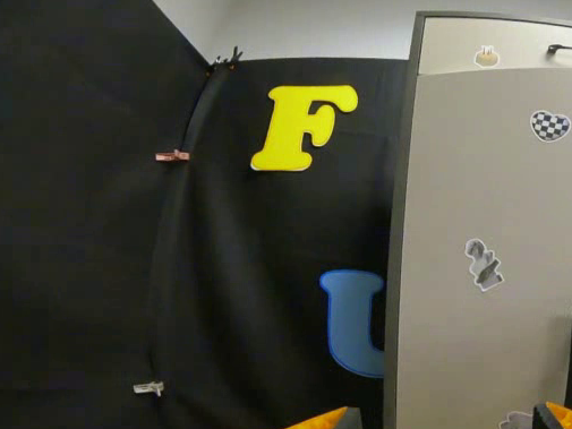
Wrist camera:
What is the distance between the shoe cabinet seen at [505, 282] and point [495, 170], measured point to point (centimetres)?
15.3

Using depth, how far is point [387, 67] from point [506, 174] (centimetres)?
77.4

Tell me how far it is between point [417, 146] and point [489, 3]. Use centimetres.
141.4

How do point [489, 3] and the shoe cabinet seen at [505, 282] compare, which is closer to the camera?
shoe cabinet seen at [505, 282]

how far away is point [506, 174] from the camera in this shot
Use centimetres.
35.8

